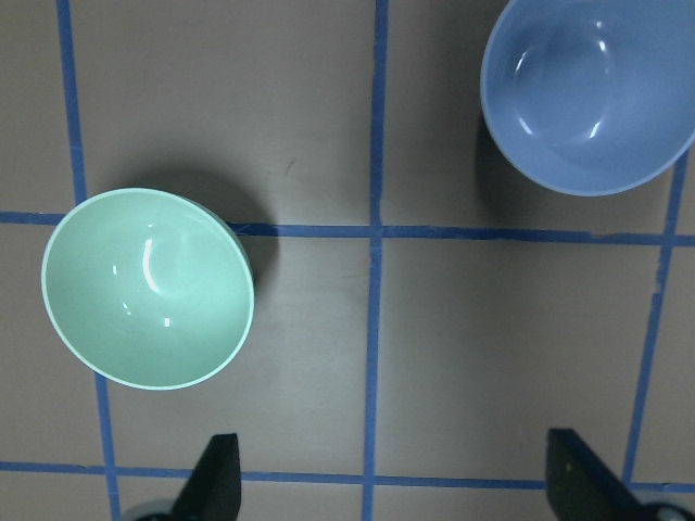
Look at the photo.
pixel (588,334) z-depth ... 44.6 centimetres
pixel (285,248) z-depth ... 42.8 centimetres
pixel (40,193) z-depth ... 41.8 centimetres
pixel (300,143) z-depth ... 40.4 centimetres
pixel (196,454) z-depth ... 48.2 centimetres
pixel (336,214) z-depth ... 42.0 centimetres
